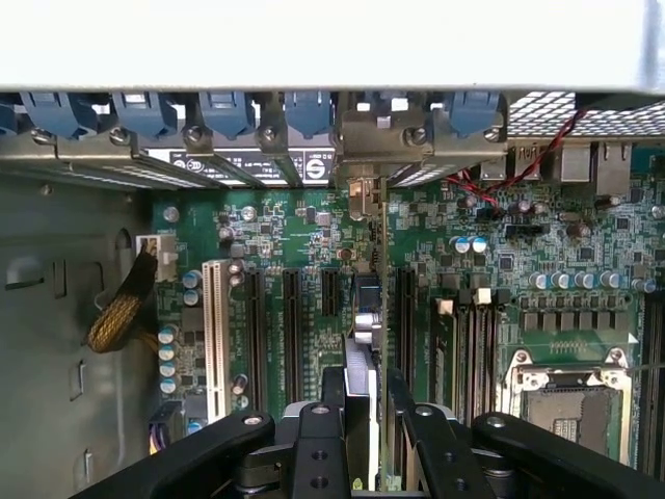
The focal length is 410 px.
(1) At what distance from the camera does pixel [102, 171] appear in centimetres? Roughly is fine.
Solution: around 13 centimetres
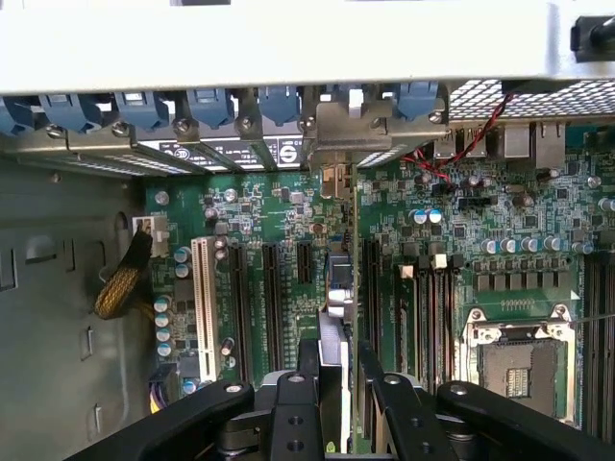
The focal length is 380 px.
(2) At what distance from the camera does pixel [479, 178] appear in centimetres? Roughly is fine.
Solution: around 23 centimetres
